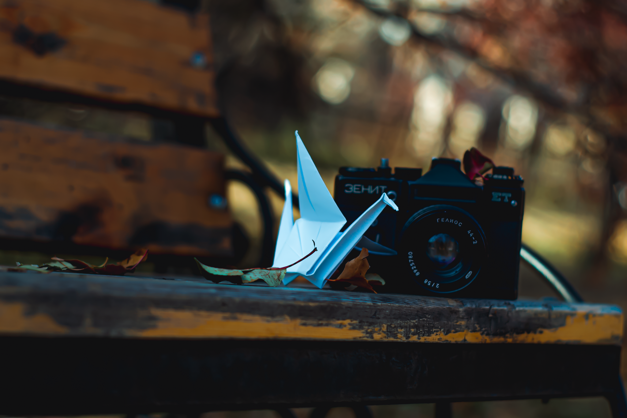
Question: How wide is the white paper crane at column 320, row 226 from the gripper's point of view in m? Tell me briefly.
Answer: I'd say 0.105m.

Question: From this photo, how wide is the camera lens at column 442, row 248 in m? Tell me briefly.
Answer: Maybe 0.062m.

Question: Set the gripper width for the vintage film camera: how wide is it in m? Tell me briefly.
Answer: roughly 0.142m

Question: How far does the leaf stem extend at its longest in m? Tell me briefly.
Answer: close to 0.034m

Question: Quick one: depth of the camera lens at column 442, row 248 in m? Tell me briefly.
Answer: Looks like 0.358m.

